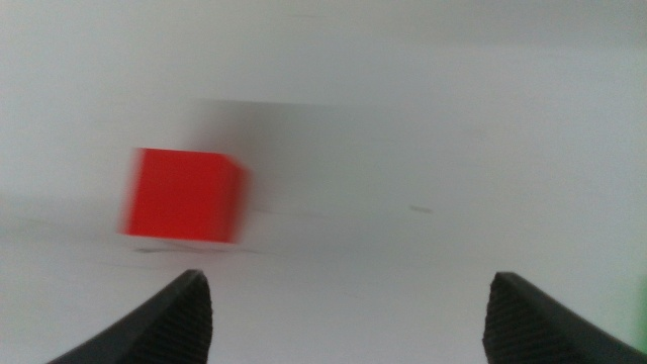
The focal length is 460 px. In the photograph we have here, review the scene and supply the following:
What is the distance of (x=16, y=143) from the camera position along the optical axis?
32.6 cm

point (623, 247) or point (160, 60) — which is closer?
point (623, 247)

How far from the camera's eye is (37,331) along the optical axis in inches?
11.84

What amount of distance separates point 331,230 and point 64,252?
0.591 feet

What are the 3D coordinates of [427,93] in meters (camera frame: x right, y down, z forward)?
(0.074, -0.061, 0.308)

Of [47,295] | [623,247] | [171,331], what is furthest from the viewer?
[47,295]

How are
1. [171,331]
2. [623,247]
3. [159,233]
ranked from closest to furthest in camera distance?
[171,331] → [159,233] → [623,247]

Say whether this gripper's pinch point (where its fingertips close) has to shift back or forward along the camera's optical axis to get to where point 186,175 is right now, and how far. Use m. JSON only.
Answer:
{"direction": "forward", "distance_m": 0.122}

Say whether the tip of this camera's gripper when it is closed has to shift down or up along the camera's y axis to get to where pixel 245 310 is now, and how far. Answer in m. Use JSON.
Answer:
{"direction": "down", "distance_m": 0.049}

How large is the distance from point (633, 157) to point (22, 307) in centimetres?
40.8

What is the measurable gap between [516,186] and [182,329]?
0.25m

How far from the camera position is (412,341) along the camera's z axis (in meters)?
0.28

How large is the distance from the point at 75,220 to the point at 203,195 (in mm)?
129

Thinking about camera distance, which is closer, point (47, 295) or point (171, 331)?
point (171, 331)

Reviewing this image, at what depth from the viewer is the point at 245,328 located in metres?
0.29

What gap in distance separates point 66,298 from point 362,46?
0.859 feet

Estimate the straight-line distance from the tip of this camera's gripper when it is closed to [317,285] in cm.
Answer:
17.6

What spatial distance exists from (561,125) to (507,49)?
0.06 m

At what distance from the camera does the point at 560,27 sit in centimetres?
30.9

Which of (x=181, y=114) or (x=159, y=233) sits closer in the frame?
(x=159, y=233)

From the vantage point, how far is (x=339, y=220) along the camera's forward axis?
29.8cm

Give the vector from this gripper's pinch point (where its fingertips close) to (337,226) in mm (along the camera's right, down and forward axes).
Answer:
(6, -4, 178)

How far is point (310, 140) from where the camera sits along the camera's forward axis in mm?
309

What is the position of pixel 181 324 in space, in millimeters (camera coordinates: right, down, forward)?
(-29, 31, 100)

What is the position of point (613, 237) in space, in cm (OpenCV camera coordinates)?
(18.3, 3.3, 28.2)

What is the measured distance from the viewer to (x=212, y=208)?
0.24 m

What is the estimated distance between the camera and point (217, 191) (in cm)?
24.1
